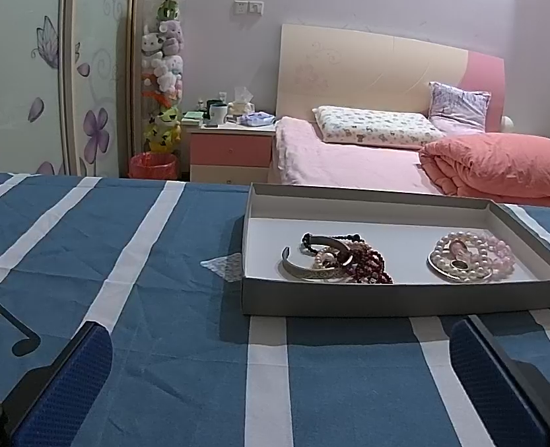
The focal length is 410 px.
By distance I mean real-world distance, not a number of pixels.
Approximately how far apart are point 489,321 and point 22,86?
1.410 metres

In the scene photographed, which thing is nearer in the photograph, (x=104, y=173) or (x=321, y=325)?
(x=321, y=325)

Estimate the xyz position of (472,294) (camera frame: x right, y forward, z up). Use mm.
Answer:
(163, 307, -60)

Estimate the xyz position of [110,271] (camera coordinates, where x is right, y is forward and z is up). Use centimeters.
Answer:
(-14.9, 34.7, -4.4)

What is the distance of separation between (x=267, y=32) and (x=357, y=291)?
217.9 cm

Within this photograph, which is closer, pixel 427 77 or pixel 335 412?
pixel 335 412

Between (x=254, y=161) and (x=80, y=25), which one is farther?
(x=254, y=161)

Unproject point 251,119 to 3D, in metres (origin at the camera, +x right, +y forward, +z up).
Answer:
(-0.123, 2.113, 0.552)

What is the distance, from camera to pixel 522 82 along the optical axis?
2.298m

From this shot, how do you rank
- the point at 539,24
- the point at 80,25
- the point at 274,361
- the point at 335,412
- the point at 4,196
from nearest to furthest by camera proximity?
the point at 335,412
the point at 274,361
the point at 4,196
the point at 80,25
the point at 539,24

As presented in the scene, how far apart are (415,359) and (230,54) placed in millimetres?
2231

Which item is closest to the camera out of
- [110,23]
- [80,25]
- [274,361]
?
[274,361]

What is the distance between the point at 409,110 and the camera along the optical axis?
229.4 cm

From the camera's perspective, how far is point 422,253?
41.9cm

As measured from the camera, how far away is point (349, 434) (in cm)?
21.3

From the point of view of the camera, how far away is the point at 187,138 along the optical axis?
2.192 metres

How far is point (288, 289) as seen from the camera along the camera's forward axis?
0.979ft

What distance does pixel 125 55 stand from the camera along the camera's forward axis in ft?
6.759

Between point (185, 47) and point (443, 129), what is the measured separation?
1.538m

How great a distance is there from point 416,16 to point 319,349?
2.424 meters

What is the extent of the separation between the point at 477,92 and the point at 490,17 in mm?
544

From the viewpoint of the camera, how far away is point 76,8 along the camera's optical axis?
1328mm

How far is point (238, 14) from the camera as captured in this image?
2.101 metres
